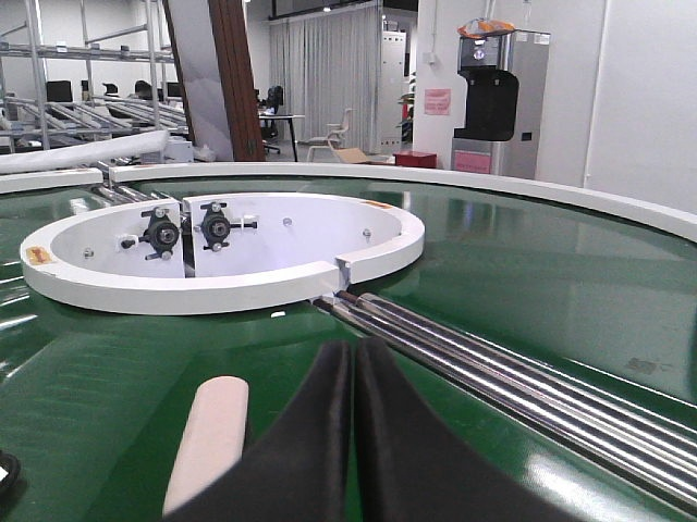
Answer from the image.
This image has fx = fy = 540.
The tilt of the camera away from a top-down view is 72 deg.
